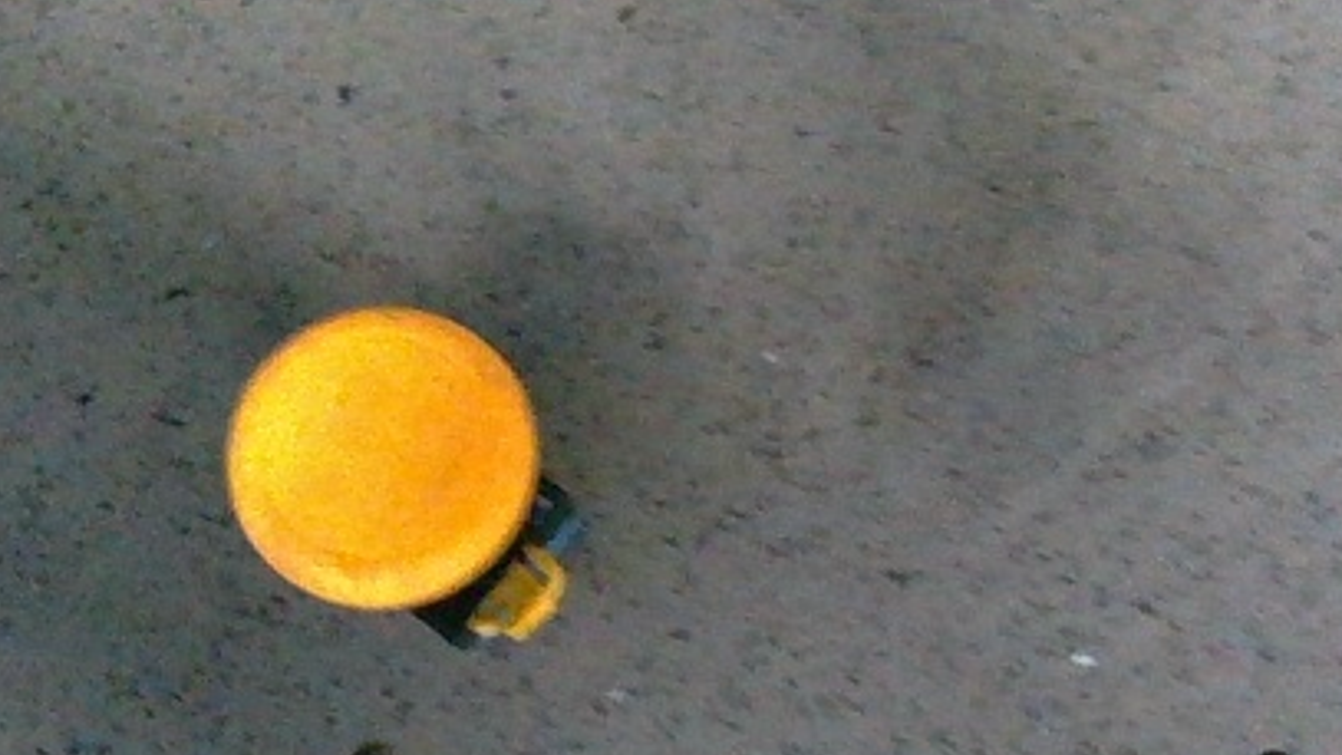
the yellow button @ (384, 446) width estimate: 3.8 centimetres
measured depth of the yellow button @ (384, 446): 16.1 centimetres
